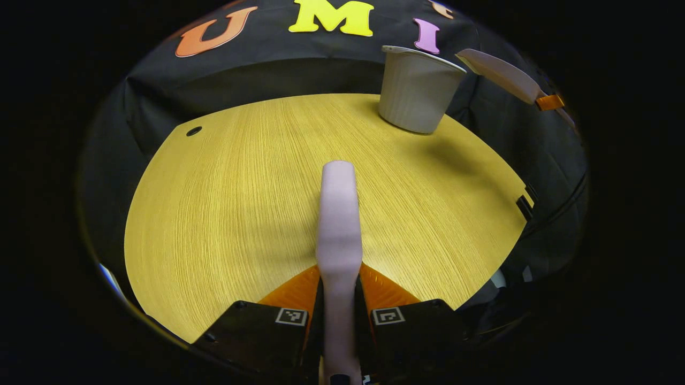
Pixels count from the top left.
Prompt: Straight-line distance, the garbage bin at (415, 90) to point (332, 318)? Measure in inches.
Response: 15.8 inches.

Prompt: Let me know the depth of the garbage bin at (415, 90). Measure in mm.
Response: 253 millimeters.

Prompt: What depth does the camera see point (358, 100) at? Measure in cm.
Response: 47.0 centimeters.

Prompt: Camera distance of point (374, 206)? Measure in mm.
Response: 225 millimeters.

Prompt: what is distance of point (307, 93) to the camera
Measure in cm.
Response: 49.9 centimeters.

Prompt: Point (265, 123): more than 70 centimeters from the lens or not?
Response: No.

